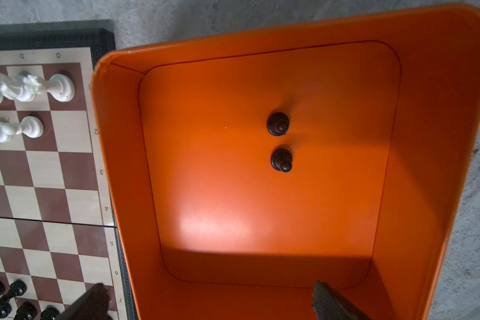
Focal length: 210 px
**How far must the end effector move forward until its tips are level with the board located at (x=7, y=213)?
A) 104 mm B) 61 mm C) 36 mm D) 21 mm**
A) 104 mm

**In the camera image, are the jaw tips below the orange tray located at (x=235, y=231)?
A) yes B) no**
A) yes

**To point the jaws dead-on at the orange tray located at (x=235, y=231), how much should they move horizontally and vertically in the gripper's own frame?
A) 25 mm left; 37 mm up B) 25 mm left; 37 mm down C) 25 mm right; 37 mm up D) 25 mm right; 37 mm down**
D) 25 mm right; 37 mm down

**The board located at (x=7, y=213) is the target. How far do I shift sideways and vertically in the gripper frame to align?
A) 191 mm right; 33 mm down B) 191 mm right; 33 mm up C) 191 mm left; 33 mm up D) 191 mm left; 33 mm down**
D) 191 mm left; 33 mm down

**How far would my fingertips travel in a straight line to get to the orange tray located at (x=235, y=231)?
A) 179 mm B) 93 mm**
B) 93 mm

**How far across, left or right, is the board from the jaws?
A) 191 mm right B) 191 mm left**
B) 191 mm left

